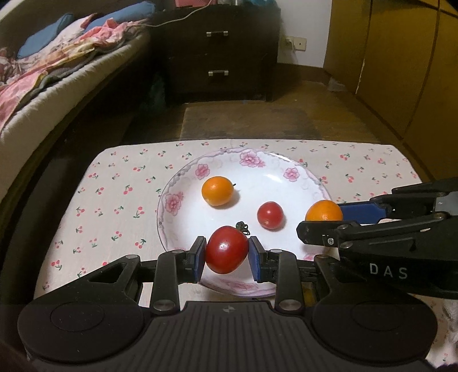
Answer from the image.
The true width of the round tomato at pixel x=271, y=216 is 0.027 m.
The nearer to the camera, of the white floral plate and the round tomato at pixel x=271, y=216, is the round tomato.
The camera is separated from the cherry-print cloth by 0.238 m.
